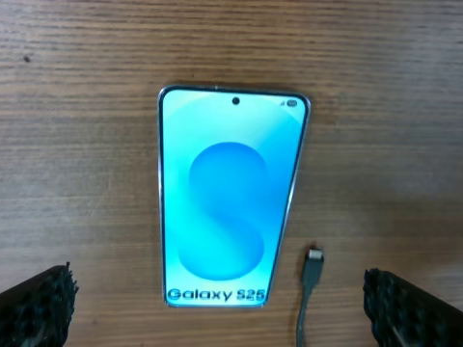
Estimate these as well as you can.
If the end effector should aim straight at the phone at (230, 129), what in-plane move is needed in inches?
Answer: 0.1 inches to the right / 1.0 inches up
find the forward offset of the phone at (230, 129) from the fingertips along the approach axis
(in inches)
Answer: 2.8 inches
